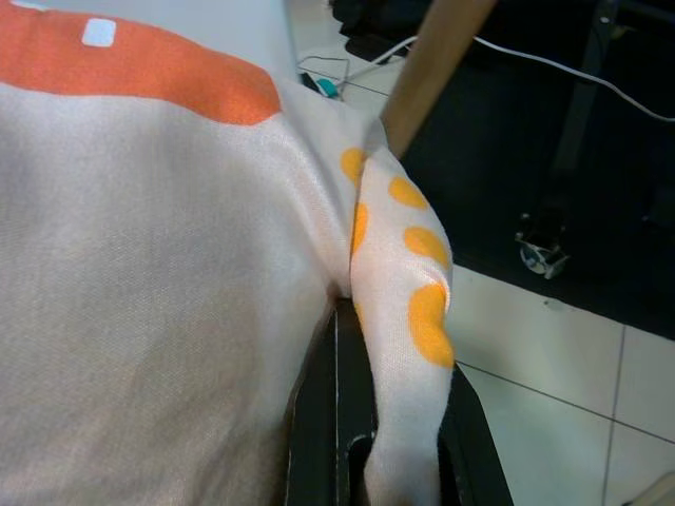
depth to pixel column 396, row 436: 6.2 cm
pixel column 619, row 34 depth value: 98.8 cm
range to pixel column 98, row 278: 6.6 cm
pixel column 59, row 374 depth estimate: 6.2 cm
depth reading for pixel column 206, row 78: 9.2 cm
measured depth of pixel column 336, row 447: 6.1 cm
pixel column 206, row 78 / pixel column 336, row 447 distance: 7.8 cm
pixel column 44, row 314 camera depth: 6.3 cm
